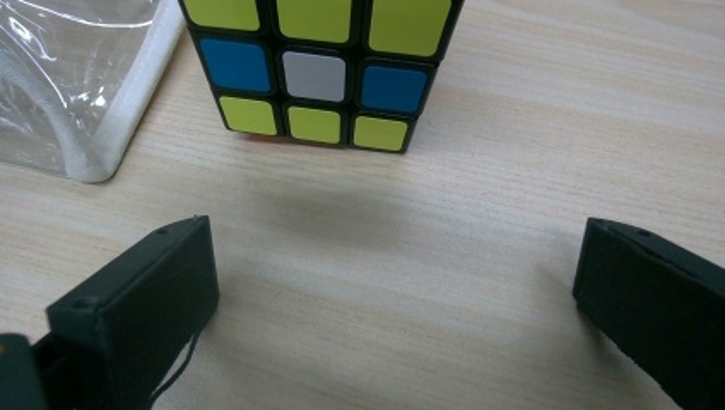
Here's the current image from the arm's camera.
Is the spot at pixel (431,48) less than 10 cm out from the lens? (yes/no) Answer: yes
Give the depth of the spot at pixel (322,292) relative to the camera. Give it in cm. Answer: 9.7 cm
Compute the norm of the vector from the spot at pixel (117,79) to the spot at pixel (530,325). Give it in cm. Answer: 15.6 cm
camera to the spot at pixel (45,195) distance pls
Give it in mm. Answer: 111 mm
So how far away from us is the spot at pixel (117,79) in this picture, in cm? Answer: 13.3 cm
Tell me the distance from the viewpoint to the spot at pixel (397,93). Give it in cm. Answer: 9.1 cm
